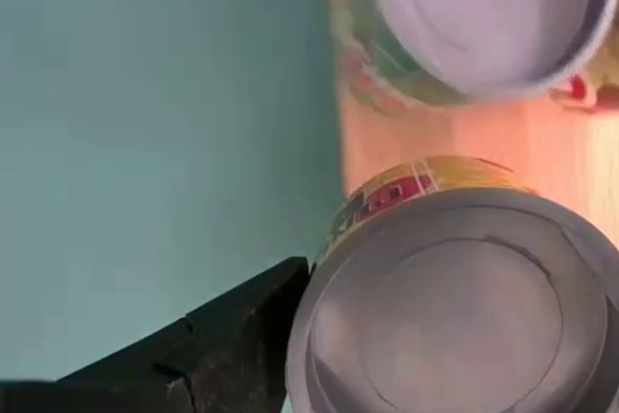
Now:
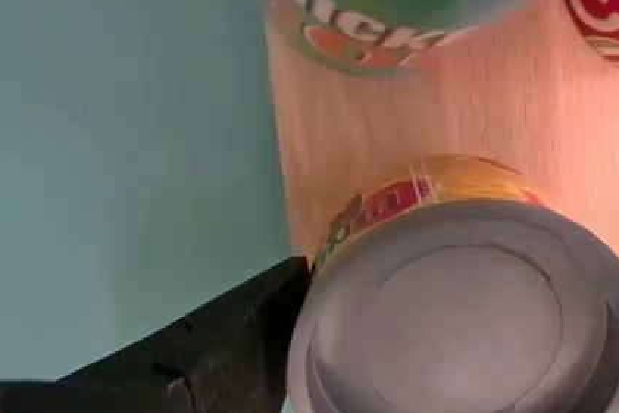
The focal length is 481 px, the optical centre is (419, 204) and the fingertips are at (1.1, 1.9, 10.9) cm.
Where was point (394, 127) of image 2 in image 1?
[419, 152]
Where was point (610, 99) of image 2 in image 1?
[566, 134]
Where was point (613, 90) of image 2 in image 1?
[568, 128]
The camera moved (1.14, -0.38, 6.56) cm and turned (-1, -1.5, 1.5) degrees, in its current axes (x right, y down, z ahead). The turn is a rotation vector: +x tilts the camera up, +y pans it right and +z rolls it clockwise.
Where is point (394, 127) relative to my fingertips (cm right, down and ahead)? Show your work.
Same point in image 1: (419, 152)
Lens distortion: small
With the camera's turn undone = (419, 152) rotated by (1, 1.5, -1.5) degrees = (430, 143)
Shift in x = 430 - 394 = 36 px
Pixels from centre = 430 - 419 = 11 px
Depth = (focal length * move right - pixels from centre * move ahead) / shift = (481 * 1.14 - 11 * 6.56) / 36 = (548.34 - 72.16) / 36 = 476.18 / 36 = 13.2 cm
Right of the camera = (x - centre x) * depth / focal length = (394 - 419) * 13.2 / 481 = -0.7 cm
Down from the camera = (y - centre y) * depth / focal length = (127 - 204) * 13.2 / 481 = -2.1 cm
From the fingertips = (right, down, depth) - fingertips = (-0.7, -2.1, 13.2) - (1.1, 1.9, 10.9) = (-1.8, -4.0, 2.3) cm
Is that point where the fingertips would close? no
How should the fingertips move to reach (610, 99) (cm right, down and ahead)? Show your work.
Same point in image 1: (566, 134)
Lens distortion: small
With the camera's turn undone = (566, 134) rotated by (1, 1.5, -1.5) degrees = (578, 121)
Shift in x = 578 - 610 = -32 px
Pixels from centre = 578 - 419 = 159 px
Depth = (focal length * move right - pixels from centre * move ahead) / shift = (481 * 1.14 - 159 * 6.56) / (-32) = (548.34 - 1043.04) / (-32) = -494.7 / (-32) = 15.5 cm
Right of the camera = (x - centre x) * depth / focal length = (610 - 419) * 15.5 / 481 = 6.2 cm
Down from the camera = (y - centre y) * depth / focal length = (99 - 204) * 15.5 / 481 = -3.4 cm
From the fingertips = (right, down, depth) - fingertips = (6.2, -3.4, 15.5) - (1.1, 1.9, 10.9) = (5.1, -5.3, 4.6) cm
Is that point where the fingertips would close? no
